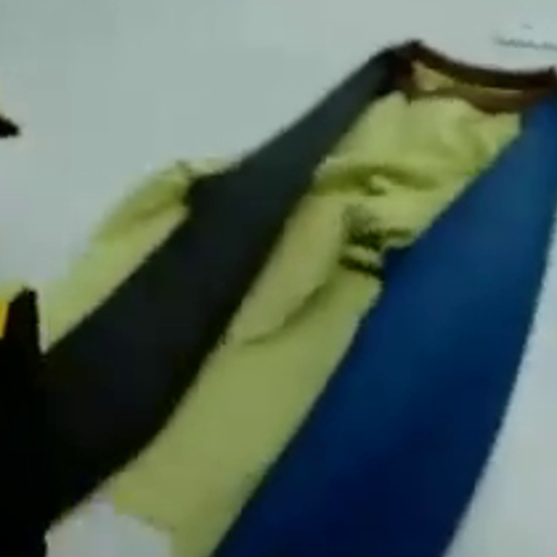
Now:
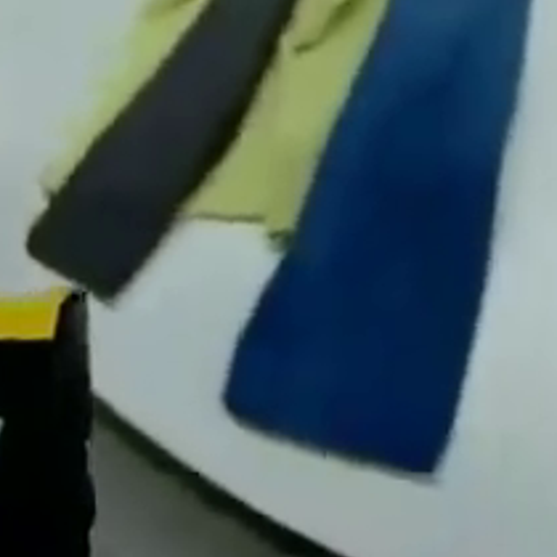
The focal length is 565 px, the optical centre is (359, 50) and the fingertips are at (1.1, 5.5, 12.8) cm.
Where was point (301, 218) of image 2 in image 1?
[219, 552]
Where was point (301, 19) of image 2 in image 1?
[260, 300]
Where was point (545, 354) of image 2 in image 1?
out of view
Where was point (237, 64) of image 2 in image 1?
[183, 330]
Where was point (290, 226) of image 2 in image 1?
out of view
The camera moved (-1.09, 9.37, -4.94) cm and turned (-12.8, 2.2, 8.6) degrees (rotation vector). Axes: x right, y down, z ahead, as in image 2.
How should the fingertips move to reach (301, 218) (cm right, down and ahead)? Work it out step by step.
In image 1: (219, 552)
Lens distortion: too large to triangulate
Depth by eye: about 22.4 cm
Right of the camera: about -2.4 cm
Down from the camera: about 6.9 cm
From the fingertips = (right, down, depth) - fingertips = (-2.4, 6.9, 22.4) - (1.1, 5.5, 12.8) = (-3.5, 1.4, 9.6) cm
Would closing now pinch that exact spot? no
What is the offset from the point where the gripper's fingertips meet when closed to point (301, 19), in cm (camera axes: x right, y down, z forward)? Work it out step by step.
In image 1: (260, 300)
Lens distortion: too large to triangulate
Depth by eye: about 35.2 cm
Right of the camera = (x - centre x) * depth / focal length = (301 - 359) * 35.2 / 565 = -3.6 cm
Down from the camera = (y - centre y) * depth / focal length = (19 - 50) * 35.2 / 565 = -1.9 cm
From the fingertips = (right, down, depth) - fingertips = (-3.6, -1.9, 35.2) - (1.1, 5.5, 12.8) = (-4.7, -7.4, 22.4) cm
Would closing now pinch that exact spot? no
